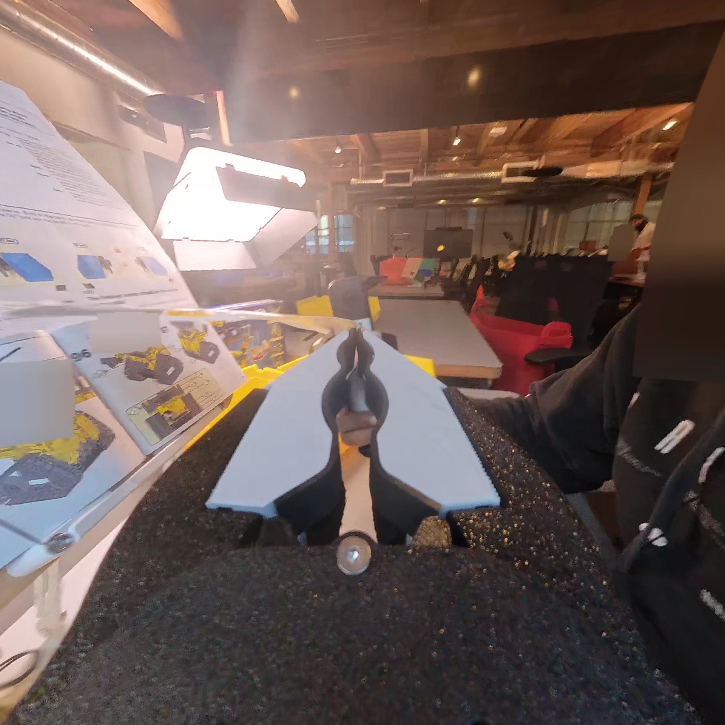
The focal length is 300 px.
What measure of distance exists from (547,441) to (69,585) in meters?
0.587

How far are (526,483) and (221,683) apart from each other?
64mm

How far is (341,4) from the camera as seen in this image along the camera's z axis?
2.942 metres

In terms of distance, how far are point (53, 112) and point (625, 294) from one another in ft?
19.488

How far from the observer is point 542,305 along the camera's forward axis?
1.342 meters

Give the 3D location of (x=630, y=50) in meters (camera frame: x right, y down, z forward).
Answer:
(2.527, -2.944, 2.869)

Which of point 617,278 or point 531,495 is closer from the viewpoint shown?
point 531,495

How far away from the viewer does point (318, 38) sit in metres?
3.156

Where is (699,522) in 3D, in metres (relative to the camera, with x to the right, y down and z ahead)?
(0.266, 0.126, 0.240)

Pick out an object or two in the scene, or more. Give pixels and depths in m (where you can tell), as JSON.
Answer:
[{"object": "bright lamp panel", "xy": [223, 204]}, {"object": "slanted stand", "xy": [60, 541], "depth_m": 0.194}, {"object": "sheet", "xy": [313, 318], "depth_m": 0.211}]

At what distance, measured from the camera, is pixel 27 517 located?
18.9cm

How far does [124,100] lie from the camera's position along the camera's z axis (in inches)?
142.12

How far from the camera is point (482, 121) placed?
324.8cm

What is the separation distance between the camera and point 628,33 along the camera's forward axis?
2.764 meters

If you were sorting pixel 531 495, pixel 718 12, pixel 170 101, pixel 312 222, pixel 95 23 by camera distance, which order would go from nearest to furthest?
1. pixel 531 495
2. pixel 312 222
3. pixel 170 101
4. pixel 718 12
5. pixel 95 23

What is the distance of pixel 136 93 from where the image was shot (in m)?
3.077

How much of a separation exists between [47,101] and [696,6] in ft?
19.319

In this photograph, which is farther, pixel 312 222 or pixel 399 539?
pixel 312 222
